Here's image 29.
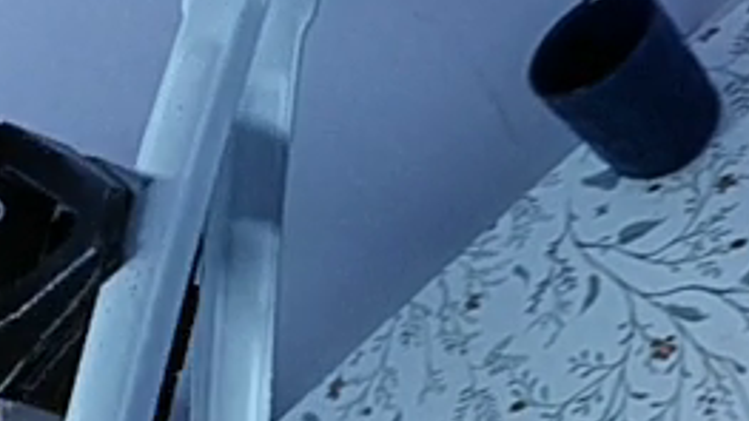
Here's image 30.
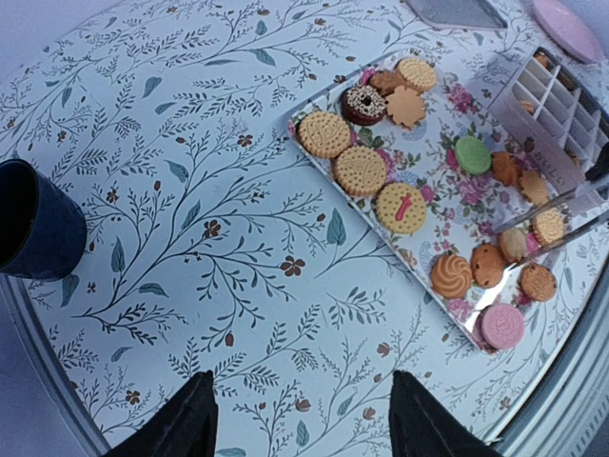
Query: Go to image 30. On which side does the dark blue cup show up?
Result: left
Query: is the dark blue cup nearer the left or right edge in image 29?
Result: right
